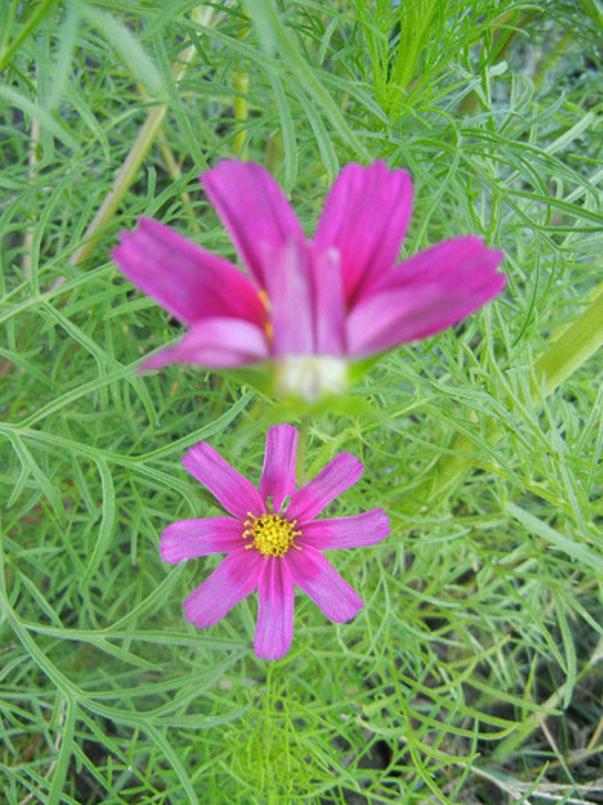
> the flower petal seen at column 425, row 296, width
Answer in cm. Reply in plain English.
1.3 cm wide.
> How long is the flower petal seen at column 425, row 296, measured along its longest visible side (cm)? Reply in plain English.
3.0 cm or so.
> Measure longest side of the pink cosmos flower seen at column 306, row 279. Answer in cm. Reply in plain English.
I'd put the pink cosmos flower seen at column 306, row 279 at 6.5 cm.
